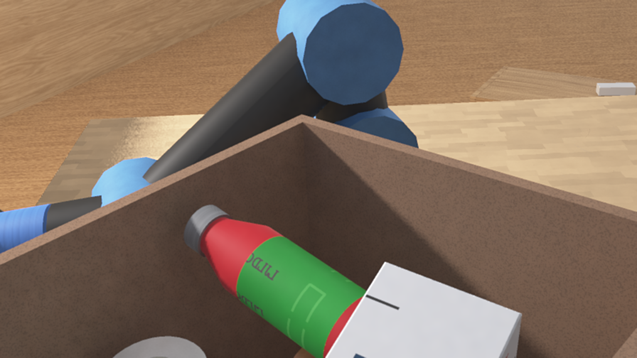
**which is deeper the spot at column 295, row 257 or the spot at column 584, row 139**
The spot at column 584, row 139 is the more distant one.

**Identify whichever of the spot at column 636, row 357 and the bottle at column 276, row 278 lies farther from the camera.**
the bottle at column 276, row 278

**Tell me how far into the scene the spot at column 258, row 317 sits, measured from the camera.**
The spot at column 258, row 317 sits about 0.603 m away.

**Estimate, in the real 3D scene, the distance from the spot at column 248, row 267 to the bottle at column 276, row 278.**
Straight line: 0.020 m.

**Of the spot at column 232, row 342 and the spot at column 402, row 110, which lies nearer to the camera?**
I'd say the spot at column 232, row 342.

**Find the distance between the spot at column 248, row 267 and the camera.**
Its depth is about 0.451 m.

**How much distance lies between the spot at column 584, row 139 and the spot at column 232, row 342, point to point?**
About 0.650 m apart.

